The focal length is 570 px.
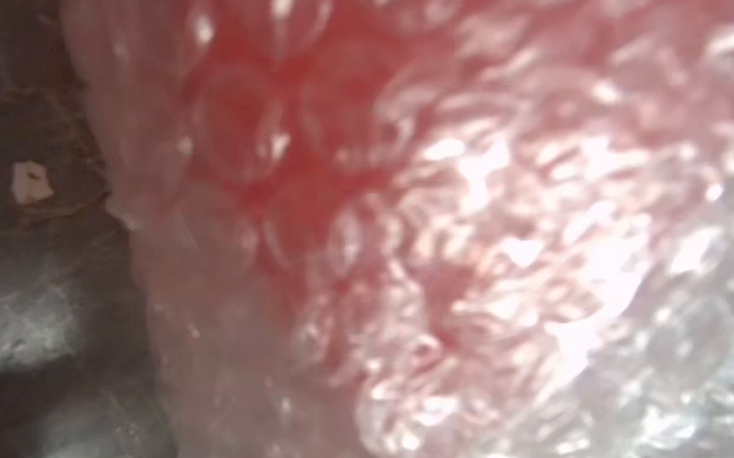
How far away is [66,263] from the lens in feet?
0.314

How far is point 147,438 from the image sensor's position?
0.379 ft

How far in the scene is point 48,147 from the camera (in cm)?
9.0

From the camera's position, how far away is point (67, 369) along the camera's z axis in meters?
0.099

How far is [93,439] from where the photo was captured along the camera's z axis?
106 millimetres
